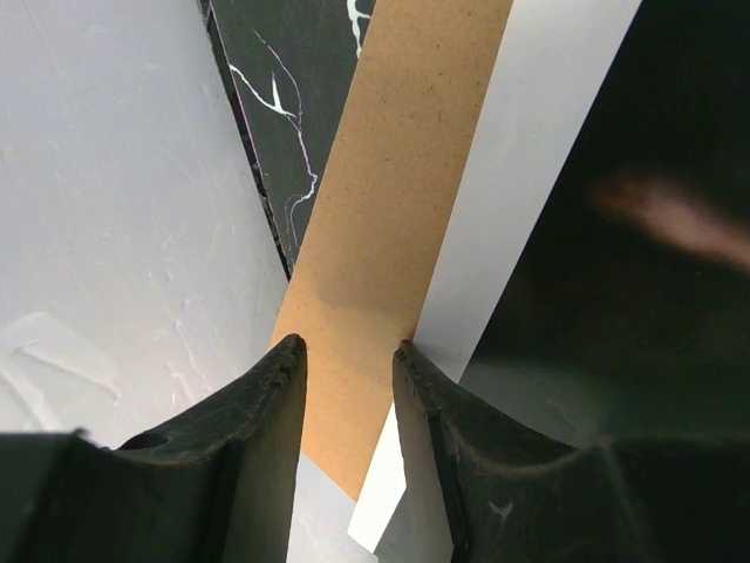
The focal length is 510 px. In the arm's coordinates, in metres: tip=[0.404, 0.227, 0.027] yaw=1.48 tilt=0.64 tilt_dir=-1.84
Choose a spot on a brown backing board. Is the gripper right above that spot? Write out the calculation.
Brown backing board: at (361, 276)
Where the gripper would land: (371, 324)
Offset right in the image ≈ -0.005 m
Offset up in the image ≈ 0.018 m
Image right, in the arm's axes = (cos(yaw), sin(yaw)) = (cos(1.48), sin(1.48)) = (0.091, 0.996)
Image up, in the arm's axes = (-sin(yaw), cos(yaw)) = (-0.996, 0.091)
Move = offset right · image right + offset up · image up = -0.005 · (0.091, 0.996) + 0.018 · (-0.996, 0.091) = (-0.018, -0.003) m
New position = tip + move = (0.404, 0.227) + (-0.018, -0.003) = (0.386, 0.224) m
Length of the move = √((-0.018)² + (-0.003)²) = 0.018 m
Lined up (within 0.02 m)? 0.018 < 0.02, so yes
